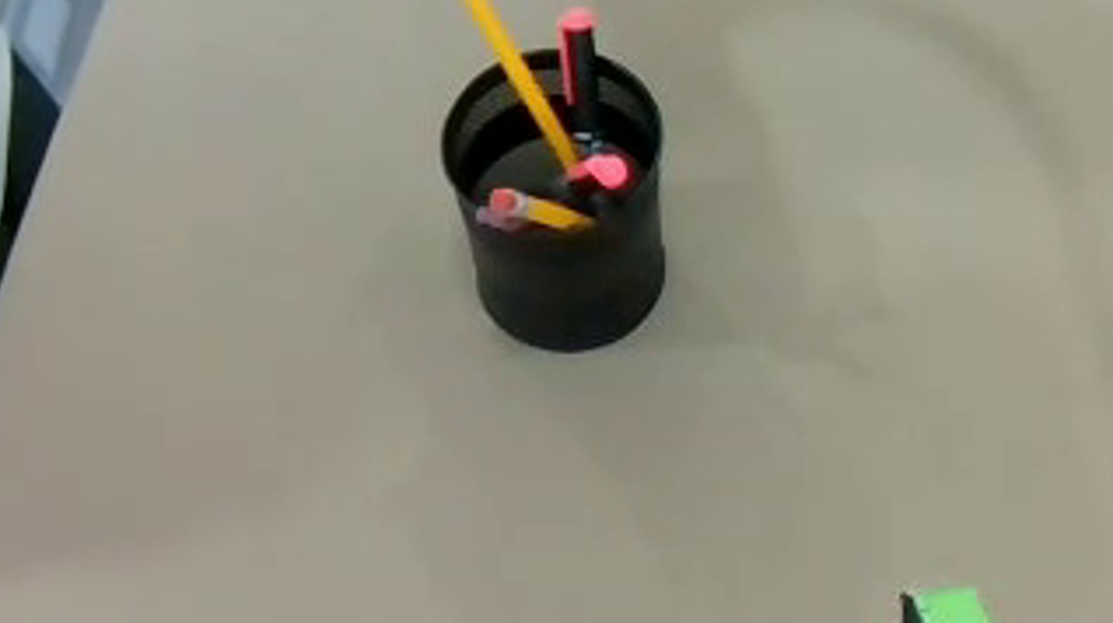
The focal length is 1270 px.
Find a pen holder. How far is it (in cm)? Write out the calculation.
Position in the image: (579, 288)
Edge pixels: (461, 208), (657, 202)
Apparent size = sqrt((657 - 461)**2 + (208 - 202)**2) = 196 px
Real size ~ 7.2 cm
Distance from the camera = focal length * real size / apparent size = 1270 * 7.2 / 196 = 46.7 cm
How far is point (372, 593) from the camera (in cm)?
49.3
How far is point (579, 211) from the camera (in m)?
0.456
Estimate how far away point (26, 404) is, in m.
0.546
